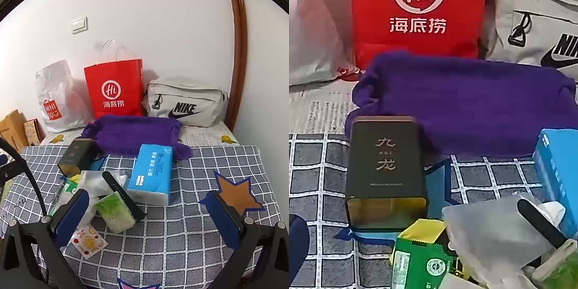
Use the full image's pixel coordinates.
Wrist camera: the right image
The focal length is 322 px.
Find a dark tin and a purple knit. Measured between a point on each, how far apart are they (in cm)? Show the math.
Dark tin: at (387, 171), depth ≈ 31.3 cm
Purple knit: at (470, 103), depth ≈ 52.2 cm
Offset across the image ≈ 12.9 cm
Depth offset = 52.2 − 31.3 = 20.9 cm
Straight-line distance = √(offset across the image² + depth offset²) = √(12.9² + 20.9²) = 24.6 cm
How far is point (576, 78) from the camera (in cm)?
62.0
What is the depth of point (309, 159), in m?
0.375
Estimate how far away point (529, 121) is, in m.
0.497
